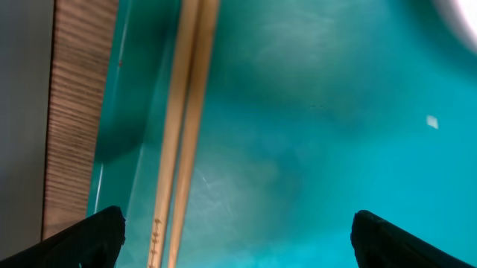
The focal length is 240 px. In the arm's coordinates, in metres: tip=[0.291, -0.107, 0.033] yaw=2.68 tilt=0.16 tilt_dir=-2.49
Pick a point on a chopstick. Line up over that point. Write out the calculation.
Chopstick: pixel (182, 186)
Where the gripper would land: (232, 173)
Gap right in the image ≈ -0.027 m
Gap up in the image ≈ -0.008 m
Image right, in the arm's axes = (cos(yaw), sin(yaw)) = (cos(2.68), sin(2.68)) = (-0.895, 0.445)
Image up, in the arm's axes = (-sin(yaw), cos(yaw)) = (-0.445, -0.895)
Move = gap right × image right + gap up × image up = -0.027 × (-0.895, 0.445) + (-0.008) × (-0.445, -0.895) = (0.028, -0.005) m
Goal = tip + move = (0.291, -0.107) + (0.028, -0.005) = (0.319, -0.112) m
Distance to move = √(0.028² + (-0.005)²) = 0.028 m
Lined up already (within 0.02 m)? 0.028 ≥ 0.02, so no
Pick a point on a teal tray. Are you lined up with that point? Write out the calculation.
Teal tray: pixel (340, 74)
Where the gripper would land: (232, 173)
Gap right in the image ≈ 0.053 m
Gap up in the image ≈ 0.054 m
Image right, in the arm's axes = (cos(yaw), sin(yaw)) = (cos(2.68), sin(2.68)) = (-0.895, 0.445)
Image up, in the arm's axes = (-sin(yaw), cos(yaw)) = (-0.445, -0.895)
Move = gap right × image right + gap up × image up = 0.053 × (-0.895, 0.445) + 0.054 × (-0.445, -0.895) = (-0.071, -0.025) m
Goal = tip + move = (0.291, -0.107) + (-0.071, -0.025) = (0.220, -0.132) m
Distance to move = √((-0.071)² + (-0.025)²) = 0.075 m
Lined up (within 0.02 m)? 0.075 ≥ 0.02, so no
